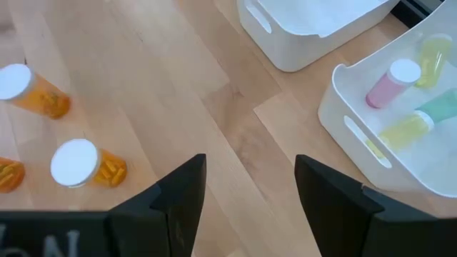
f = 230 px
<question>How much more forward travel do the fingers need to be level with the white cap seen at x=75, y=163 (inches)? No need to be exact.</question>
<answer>4 inches</answer>
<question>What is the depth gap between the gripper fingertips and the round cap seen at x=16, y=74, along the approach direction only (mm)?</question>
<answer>173 millimeters</answer>
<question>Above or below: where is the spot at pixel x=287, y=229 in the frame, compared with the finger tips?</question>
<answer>Below</answer>
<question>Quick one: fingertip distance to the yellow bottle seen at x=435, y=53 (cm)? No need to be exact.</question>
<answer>31 centimeters</answer>
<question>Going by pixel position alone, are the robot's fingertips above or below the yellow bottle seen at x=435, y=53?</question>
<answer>Below</answer>
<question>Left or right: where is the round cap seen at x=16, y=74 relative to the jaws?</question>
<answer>Left</answer>
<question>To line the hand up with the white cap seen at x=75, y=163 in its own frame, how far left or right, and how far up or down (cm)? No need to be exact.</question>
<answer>Left: 16 centimeters, then down: 5 centimeters</answer>
